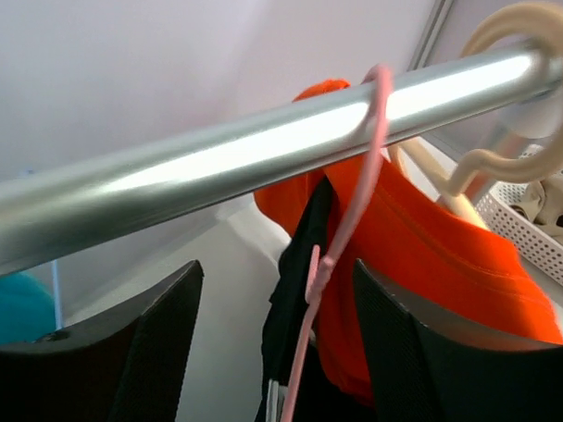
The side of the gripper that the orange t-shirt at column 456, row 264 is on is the right.
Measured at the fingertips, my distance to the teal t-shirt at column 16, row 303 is 13.6 inches.
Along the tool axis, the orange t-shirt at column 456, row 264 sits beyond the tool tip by 0.8 inches.
